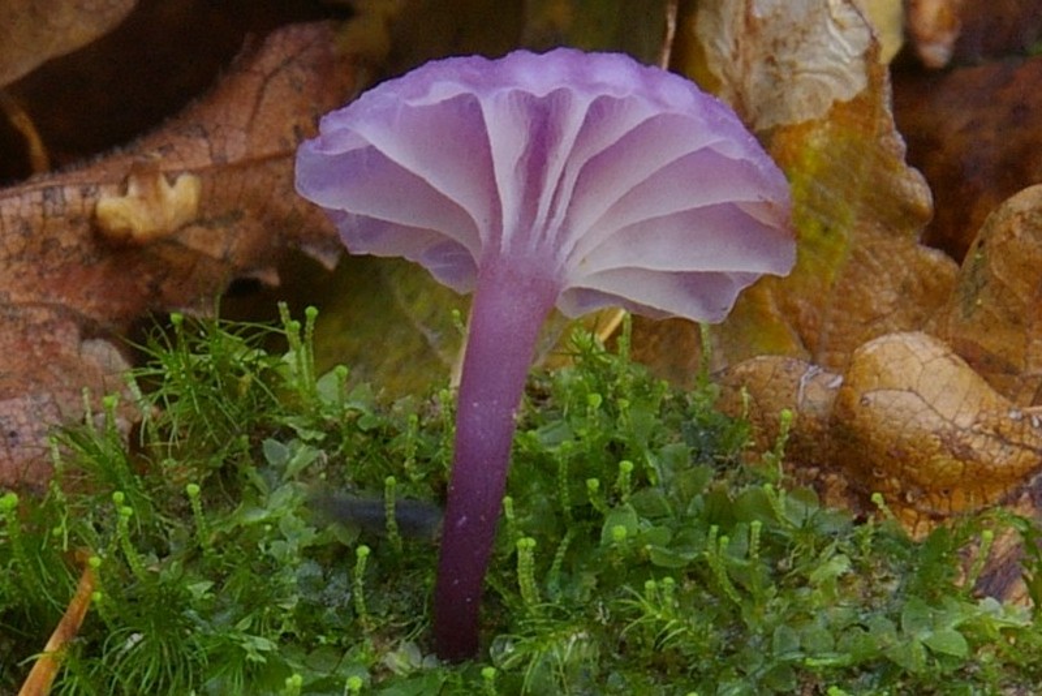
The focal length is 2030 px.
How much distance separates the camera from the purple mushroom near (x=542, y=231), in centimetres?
~13.2 cm
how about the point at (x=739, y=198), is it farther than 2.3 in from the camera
yes
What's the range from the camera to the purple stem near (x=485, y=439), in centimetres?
~13.3 cm
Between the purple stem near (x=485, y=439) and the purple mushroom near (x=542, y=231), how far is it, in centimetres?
~1.4 cm
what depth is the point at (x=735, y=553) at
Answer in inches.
~5.5 in
